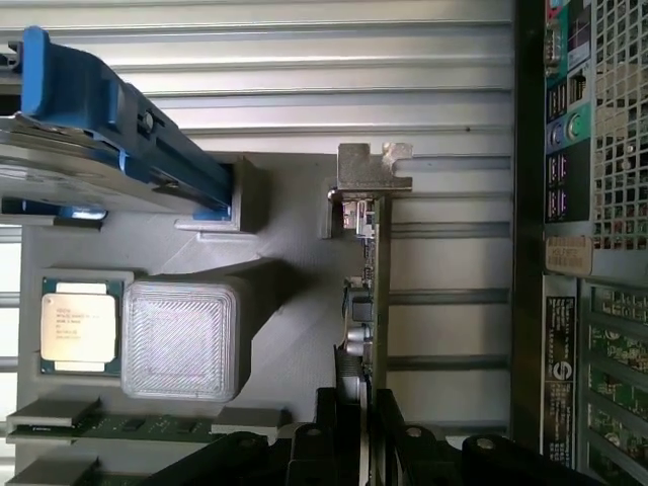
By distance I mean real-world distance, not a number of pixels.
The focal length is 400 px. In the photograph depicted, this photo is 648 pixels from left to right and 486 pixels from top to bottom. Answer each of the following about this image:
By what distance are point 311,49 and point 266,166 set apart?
0.241ft

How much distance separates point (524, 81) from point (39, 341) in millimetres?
305

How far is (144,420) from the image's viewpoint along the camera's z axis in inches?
8.73

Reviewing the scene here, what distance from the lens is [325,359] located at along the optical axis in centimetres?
22.6

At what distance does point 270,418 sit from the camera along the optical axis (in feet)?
0.71

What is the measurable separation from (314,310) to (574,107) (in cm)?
16.3

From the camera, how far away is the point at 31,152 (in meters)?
0.09

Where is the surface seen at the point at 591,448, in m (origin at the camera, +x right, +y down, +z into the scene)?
(0.136, 0.101, 0.200)

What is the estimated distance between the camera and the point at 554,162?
7.73 inches

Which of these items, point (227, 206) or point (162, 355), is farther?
point (227, 206)

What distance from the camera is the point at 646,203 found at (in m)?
0.14

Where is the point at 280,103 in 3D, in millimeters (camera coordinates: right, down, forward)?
(-24, -84, 231)

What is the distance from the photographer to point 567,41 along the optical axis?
0.605ft

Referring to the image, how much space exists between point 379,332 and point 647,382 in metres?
0.13

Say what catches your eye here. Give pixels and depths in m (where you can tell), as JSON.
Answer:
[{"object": "gpu", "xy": [369, 294]}, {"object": "grey holder", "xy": [294, 334], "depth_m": 0.226}]

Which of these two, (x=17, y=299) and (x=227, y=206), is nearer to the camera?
(x=227, y=206)

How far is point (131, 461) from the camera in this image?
0.742 feet

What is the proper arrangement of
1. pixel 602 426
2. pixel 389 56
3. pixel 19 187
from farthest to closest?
pixel 389 56
pixel 602 426
pixel 19 187
